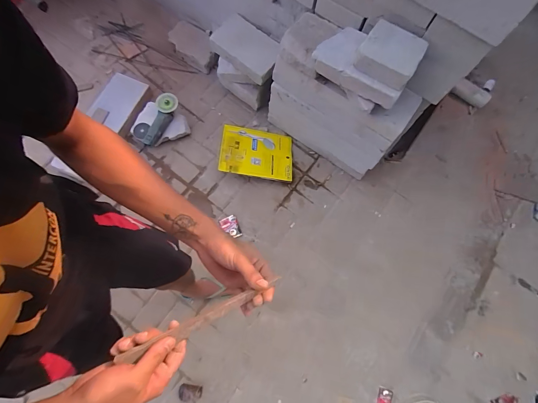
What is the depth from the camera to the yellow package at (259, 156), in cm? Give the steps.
Opposite edges: (219, 147), (292, 160)
Real size across the line of sight: about 38.3 cm
Size in pixels = sqrt((292 - 219)^2 + (160 - 147)^2) = 74 px
Focal length: about 290 px
Depth = focal length * real size / size in pixels = 290 * 38.3 / 74 = 150.1 cm
